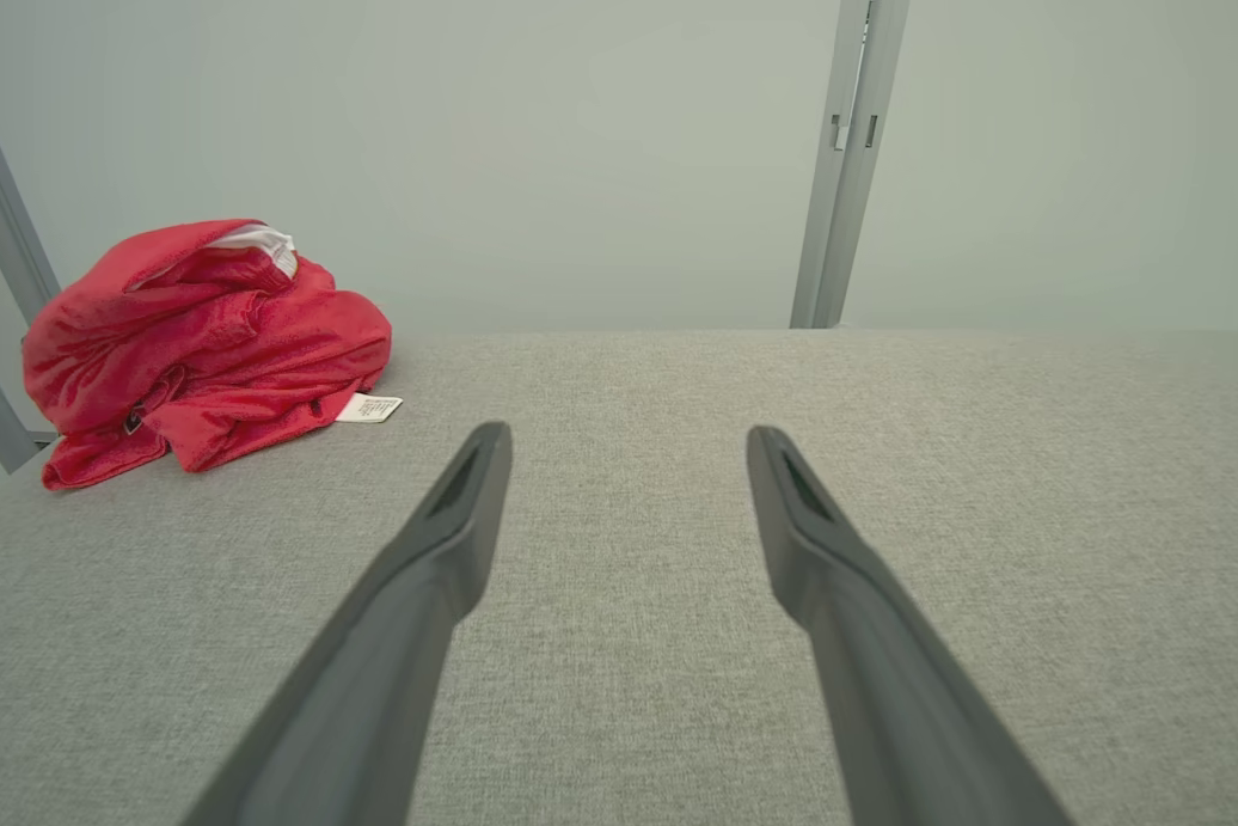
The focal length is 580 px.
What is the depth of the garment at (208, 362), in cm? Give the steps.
Actual span: about 12.5 cm
Edges: (184, 225), (226, 461)
Apparent span = sqrt((226 - 184)^2 + (461 - 225)^2) = 240 px
Distance = focal length * actual span / apparent span = 580 * 12.5 / 240 = 30.2 cm
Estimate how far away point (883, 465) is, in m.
0.303
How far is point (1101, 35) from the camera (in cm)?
61.7
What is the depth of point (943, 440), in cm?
32.2
